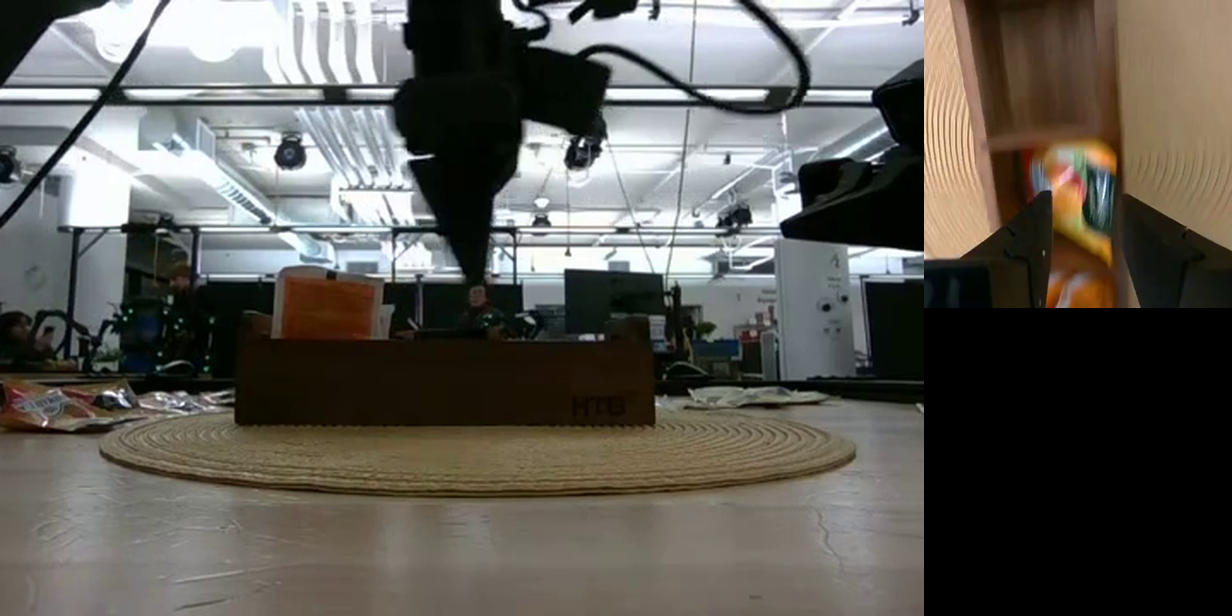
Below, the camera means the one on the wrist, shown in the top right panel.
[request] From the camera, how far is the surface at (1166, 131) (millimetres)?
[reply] I'd say 182 mm.
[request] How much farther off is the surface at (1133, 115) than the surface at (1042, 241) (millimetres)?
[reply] Estimated 106 mm.
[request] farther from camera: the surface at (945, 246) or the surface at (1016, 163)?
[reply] My answer is the surface at (945, 246).
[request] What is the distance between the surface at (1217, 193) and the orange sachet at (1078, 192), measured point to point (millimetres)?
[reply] Around 100 mm, point to point.
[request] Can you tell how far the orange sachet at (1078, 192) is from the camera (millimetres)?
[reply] Looks like 144 mm.
